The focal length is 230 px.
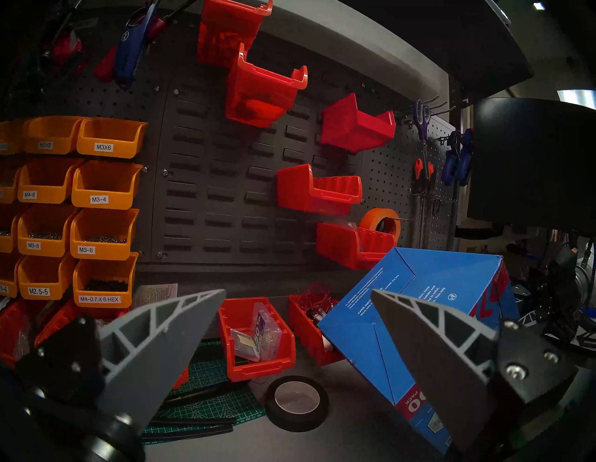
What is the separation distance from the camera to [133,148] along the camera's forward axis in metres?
0.296

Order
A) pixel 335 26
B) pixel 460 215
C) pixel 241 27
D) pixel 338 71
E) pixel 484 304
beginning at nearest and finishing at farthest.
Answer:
pixel 484 304, pixel 241 27, pixel 338 71, pixel 335 26, pixel 460 215

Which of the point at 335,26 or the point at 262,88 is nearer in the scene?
the point at 262,88

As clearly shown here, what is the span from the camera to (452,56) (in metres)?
0.592

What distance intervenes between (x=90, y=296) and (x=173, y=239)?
0.539 ft

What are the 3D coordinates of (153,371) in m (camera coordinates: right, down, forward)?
(-0.046, 0.044, 0.063)

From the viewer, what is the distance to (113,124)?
325mm

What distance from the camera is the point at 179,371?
0.077 meters

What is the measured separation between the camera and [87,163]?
0.291 metres

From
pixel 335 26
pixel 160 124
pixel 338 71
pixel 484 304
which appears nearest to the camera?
pixel 484 304

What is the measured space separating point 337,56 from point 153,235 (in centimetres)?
71.0

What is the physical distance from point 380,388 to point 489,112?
763mm

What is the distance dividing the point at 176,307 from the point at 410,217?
0.721 m

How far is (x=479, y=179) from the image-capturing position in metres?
0.580

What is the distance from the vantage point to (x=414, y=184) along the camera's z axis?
0.671 meters

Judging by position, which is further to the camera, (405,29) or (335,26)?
(335,26)

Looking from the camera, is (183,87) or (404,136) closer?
(183,87)

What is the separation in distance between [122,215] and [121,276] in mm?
103

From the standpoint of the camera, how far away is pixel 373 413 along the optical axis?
364 mm

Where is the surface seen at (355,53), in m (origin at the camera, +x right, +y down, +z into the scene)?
(0.189, -0.575, 0.659)

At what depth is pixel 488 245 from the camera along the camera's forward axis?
1183mm

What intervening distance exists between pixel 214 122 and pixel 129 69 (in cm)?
17.7

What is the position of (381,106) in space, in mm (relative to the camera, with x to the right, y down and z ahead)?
(232, -345, 587)
